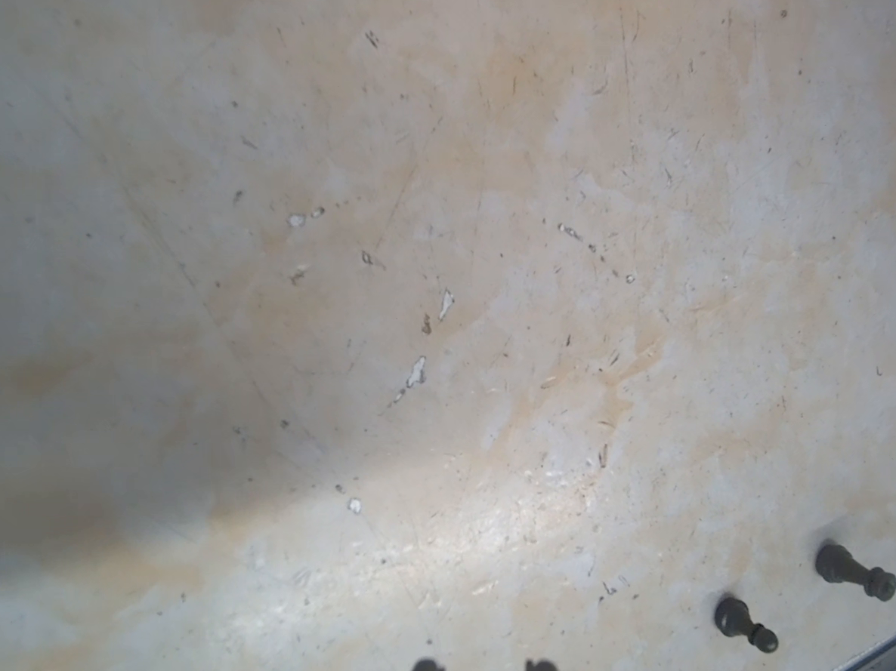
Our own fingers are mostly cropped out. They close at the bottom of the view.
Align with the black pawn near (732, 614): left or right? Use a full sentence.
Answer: Relative to my fingers, the black pawn near (732, 614) is on my right.
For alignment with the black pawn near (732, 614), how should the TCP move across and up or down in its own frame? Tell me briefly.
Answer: Move the gripper 11.2 centimetres right and 8.9 centimetres down.
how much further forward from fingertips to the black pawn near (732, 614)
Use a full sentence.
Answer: Along the gripper's pointing direction, the black pawn near (732, 614) lies ahead of the fingertips by 8.7 centimetres.
